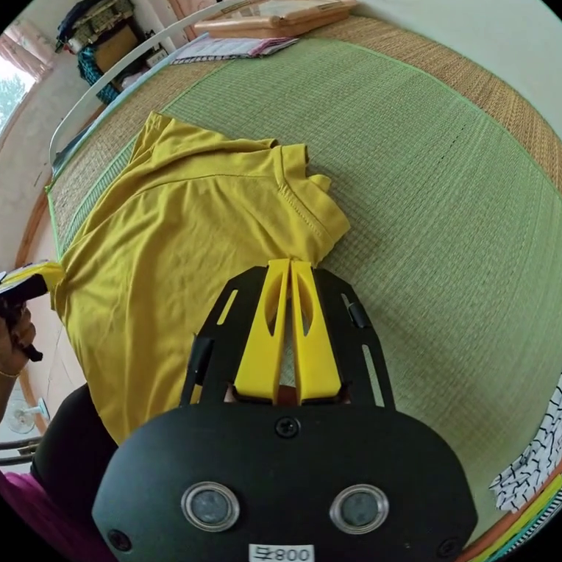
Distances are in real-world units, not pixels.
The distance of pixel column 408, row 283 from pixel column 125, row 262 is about 32 centimeters.
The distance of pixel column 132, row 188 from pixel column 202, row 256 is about 16 centimeters.
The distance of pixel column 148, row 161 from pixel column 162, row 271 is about 17 centimeters.
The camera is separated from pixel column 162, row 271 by 21 centimeters.
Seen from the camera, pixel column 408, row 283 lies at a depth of 18 centimeters.
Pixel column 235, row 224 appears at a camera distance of 20 centimeters.
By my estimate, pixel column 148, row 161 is 23 centimeters from the camera.
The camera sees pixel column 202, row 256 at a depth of 20 centimeters.
